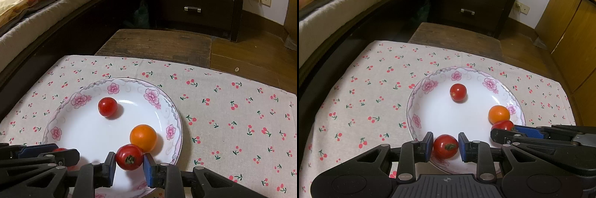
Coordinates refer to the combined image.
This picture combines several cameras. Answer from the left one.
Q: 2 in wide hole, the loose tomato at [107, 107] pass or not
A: yes
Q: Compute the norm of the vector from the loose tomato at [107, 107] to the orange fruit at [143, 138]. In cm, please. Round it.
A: 7 cm
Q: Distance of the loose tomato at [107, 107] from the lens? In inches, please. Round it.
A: 9 in
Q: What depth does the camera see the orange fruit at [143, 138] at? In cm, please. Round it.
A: 18 cm
